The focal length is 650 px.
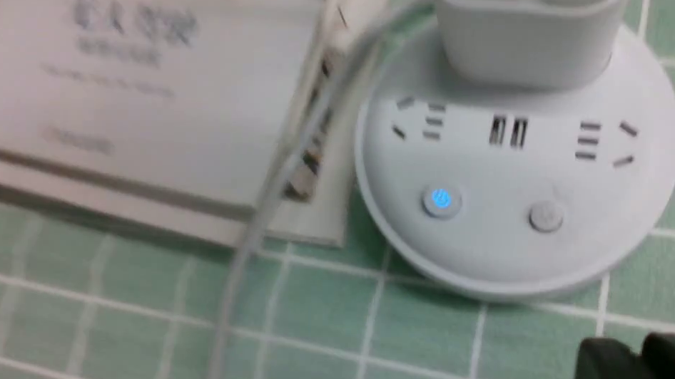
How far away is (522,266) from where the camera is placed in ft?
0.82

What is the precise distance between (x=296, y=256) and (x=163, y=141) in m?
0.08

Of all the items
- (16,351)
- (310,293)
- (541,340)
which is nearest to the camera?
(541,340)

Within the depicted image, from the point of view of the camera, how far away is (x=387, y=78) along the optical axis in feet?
0.94

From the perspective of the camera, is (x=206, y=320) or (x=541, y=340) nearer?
(x=541, y=340)

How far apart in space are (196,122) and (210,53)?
3.4cm

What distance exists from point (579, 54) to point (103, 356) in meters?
0.25

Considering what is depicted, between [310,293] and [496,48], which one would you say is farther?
[310,293]

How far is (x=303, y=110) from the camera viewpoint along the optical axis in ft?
0.98

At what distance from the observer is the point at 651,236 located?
10.50 inches

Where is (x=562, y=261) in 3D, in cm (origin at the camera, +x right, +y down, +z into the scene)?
(8.8, 2.8, 24.6)

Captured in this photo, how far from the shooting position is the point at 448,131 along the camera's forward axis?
0.891ft

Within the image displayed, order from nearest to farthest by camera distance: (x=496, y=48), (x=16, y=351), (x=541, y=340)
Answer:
1. (x=496, y=48)
2. (x=541, y=340)
3. (x=16, y=351)

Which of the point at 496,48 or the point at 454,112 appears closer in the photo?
the point at 496,48

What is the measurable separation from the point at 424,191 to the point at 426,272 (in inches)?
1.33

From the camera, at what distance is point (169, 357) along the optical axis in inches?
12.17

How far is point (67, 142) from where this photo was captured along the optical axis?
0.31 metres

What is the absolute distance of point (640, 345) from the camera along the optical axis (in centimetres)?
25.6

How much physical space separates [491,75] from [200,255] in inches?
6.32

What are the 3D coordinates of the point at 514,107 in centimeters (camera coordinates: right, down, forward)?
(7.4, -3.4, 26.6)

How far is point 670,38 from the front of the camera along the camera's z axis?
0.945 ft

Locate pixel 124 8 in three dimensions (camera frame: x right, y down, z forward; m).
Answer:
(-0.102, -0.087, 0.327)

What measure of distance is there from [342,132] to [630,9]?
146 mm
